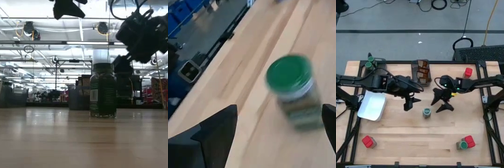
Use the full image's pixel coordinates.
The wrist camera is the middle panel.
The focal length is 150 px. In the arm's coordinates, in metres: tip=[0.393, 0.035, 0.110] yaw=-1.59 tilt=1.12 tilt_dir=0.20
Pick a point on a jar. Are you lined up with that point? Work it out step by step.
Jar: pixel (295, 91)
Where the gripper would land if it went straight down: (310, 155)
Gap right in the picture ≈ 0.012 m (as if seen from straight overhead; perspective puts the point's pixel left of the landing spot)
Gap up in the picture ≈ 0.023 m
Picture right, in the arm's axes = (cos(yaw), sin(yaw)) = (cos(-1.59), sin(-1.59)) = (-0.019, -1.000)
Picture up, in the arm's axes = (-sin(yaw), cos(yaw)) = (1.000, -0.019)
Move = gap right × picture right + gap up × picture up = 0.012 × (-0.019, -1.000) + 0.023 × (1.000, -0.019) = (0.023, -0.012) m
New position = tip + move = (0.393, 0.035) + (0.023, -0.012) = (0.416, 0.023) m
Distance to move = √(0.023² + (-0.012)²) = 0.026 m
Lined up (within 0.02 m)? 0.026 ≥ 0.02, so no
